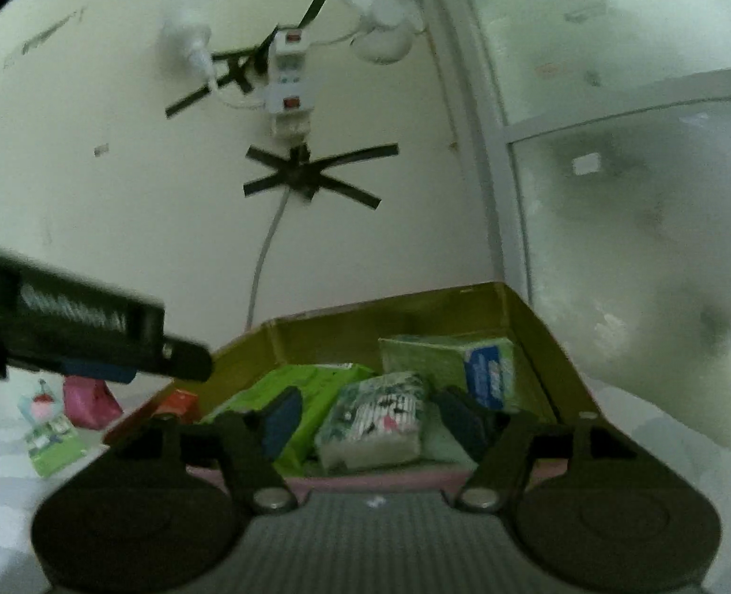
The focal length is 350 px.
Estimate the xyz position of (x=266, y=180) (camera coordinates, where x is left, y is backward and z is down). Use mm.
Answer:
(137, -454, -161)

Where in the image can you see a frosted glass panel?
(627, 223)

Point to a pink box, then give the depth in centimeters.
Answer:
(89,402), 33.2 centimeters

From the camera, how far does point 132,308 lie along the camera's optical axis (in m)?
0.092

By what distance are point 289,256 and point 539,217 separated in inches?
13.36

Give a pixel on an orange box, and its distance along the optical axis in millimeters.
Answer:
(179, 405), 229 millimeters

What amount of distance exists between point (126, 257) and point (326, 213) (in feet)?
1.004

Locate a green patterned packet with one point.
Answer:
[51, 440]

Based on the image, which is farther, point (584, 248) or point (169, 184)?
point (169, 184)

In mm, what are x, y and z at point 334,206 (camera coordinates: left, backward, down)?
(43, -482, -128)

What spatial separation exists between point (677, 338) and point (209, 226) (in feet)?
1.857

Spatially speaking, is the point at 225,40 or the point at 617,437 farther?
the point at 225,40

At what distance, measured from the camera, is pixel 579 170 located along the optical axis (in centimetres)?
31.0

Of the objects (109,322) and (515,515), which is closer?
(515,515)

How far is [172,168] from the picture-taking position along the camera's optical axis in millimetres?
421

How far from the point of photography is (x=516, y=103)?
1.224 ft

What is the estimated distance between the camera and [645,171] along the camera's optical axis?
0.743 feet

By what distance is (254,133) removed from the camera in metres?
0.439

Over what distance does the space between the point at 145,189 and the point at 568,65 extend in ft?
1.830

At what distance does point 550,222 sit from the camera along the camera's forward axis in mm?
382

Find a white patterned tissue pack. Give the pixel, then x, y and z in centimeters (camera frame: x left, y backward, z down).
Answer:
(377, 426), at (-0.5, -16.1, 6.2)

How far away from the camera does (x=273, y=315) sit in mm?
487

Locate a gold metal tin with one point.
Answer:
[533,317]
